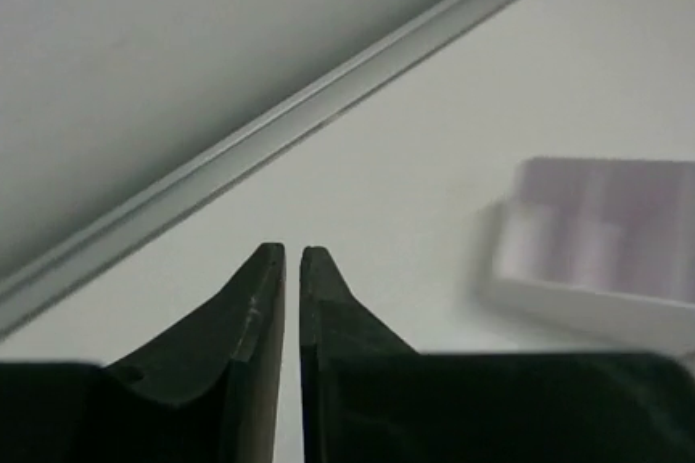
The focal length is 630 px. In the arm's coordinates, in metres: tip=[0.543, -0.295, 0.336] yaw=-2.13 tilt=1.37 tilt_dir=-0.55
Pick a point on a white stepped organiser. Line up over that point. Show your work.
White stepped organiser: pixel (686, 259)
Going straight down, the gripper lands at: (352, 428)
Offset right in the image ≈ 0.203 m
Offset up in the image ≈ 0.076 m
Image right, in the arm's axes = (cos(yaw), sin(yaw)) = (cos(-2.13), sin(-2.13)) = (-0.531, -0.848)
Image up, in the arm's axes = (-sin(yaw), cos(yaw)) = (0.848, -0.531)
Move = offset right · image right + offset up · image up = 0.203 · (-0.531, -0.848) + 0.076 · (0.848, -0.531) = (-0.043, -0.213) m
Goal = tip + move = (0.543, -0.295) + (-0.043, -0.213) = (0.500, -0.508) m
Distance to move = √((-0.043)² + (-0.213)²) = 0.217 m
Lined up before the move (within 0.02 m)? 0.217 ≥ 0.02, so no
